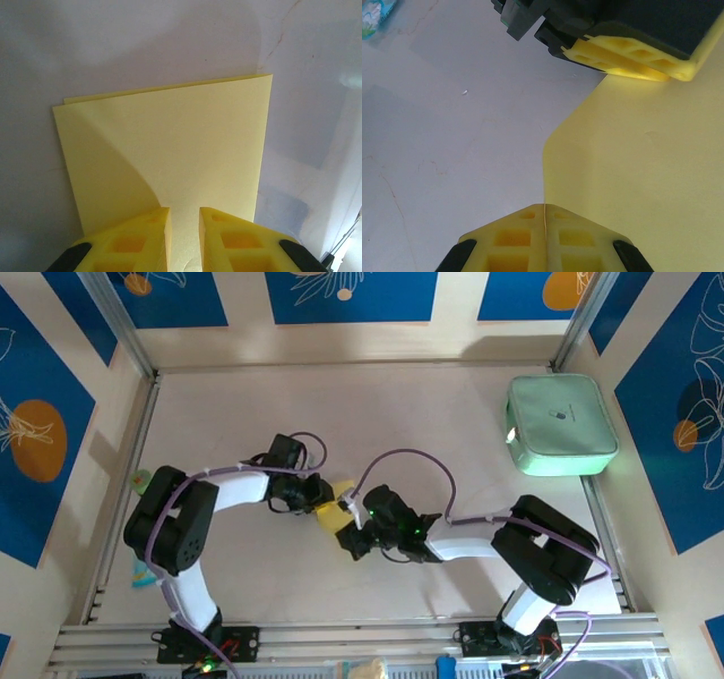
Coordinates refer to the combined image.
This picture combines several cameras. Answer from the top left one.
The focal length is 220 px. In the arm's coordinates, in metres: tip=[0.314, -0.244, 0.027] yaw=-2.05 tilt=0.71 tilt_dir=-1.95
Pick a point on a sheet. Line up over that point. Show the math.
Sheet: at (170, 147)
Where the gripper would land: (171, 207)
Offset right in the image ≈ 0.000 m
Offset up in the image ≈ 0.030 m
Image right, in the arm's axes = (cos(yaw), sin(yaw)) = (cos(-2.05), sin(-2.05)) = (-0.461, -0.887)
Image up, in the arm's axes = (-sin(yaw), cos(yaw)) = (0.887, -0.461)
Move = offset right × image right + offset up × image up = 0.000 × (-0.461, -0.887) + 0.030 × (0.887, -0.461) = (0.027, -0.014) m
Goal = tip + move = (0.314, -0.244) + (0.027, -0.014) = (0.341, -0.258) m
Length of the move = √(0.027² + (-0.014)²) = 0.030 m
Already lined up (within 0.02 m)? 0.030 ≥ 0.02, so no
